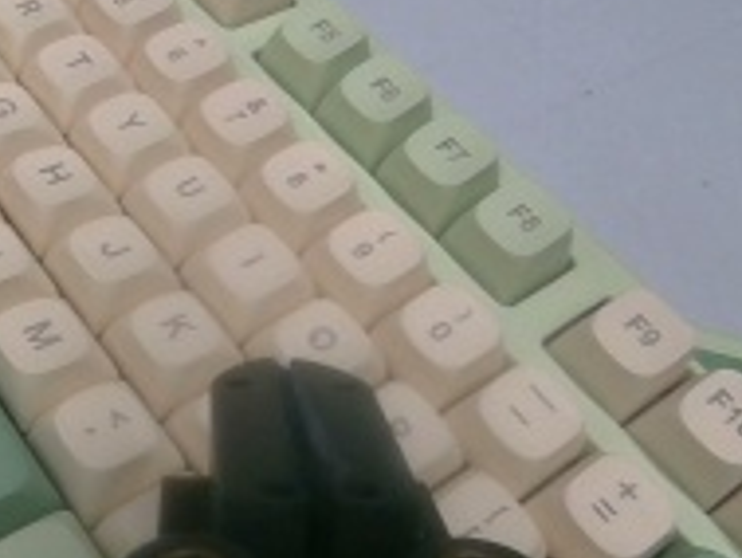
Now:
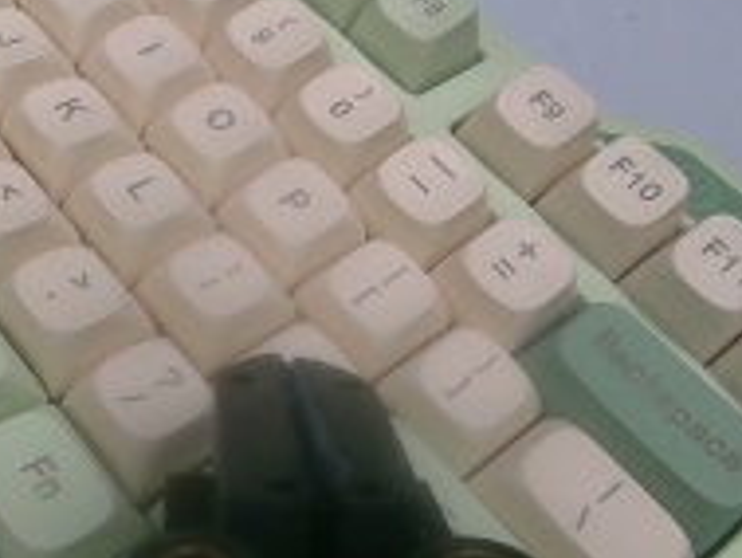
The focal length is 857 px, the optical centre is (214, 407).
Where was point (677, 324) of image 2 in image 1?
out of view
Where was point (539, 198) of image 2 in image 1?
[634, 419]
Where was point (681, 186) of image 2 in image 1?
out of view
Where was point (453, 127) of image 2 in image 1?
[546, 341]
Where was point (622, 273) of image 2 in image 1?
[718, 505]
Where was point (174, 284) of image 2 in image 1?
hidden
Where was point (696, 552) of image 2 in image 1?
out of view
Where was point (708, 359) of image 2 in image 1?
out of view
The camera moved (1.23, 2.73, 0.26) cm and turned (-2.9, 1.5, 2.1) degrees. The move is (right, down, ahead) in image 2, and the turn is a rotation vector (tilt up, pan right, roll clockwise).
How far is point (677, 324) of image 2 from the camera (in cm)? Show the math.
In image 1: out of view, so can't triangulate
Depth by eye: about 13.0 cm
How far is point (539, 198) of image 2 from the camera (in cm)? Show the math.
In image 1: (634, 419)
Lens distortion: small
With the camera's turn undone = (634, 419) rotated by (2.9, -1.5, -2.1) degrees = (606, 361)
Disparity in y = 361 - 198 = 163 px
Pixels from centre = 361 - 407 = -46 px
Depth = (focal length * move down - pixels from centre * move ahead) / disparity = (857 * 2.73 - (-46) * 0.26) / 163 = (2339.61 - (-11.96)) / 163 = 2351.57 / 163 = 14.4 cm
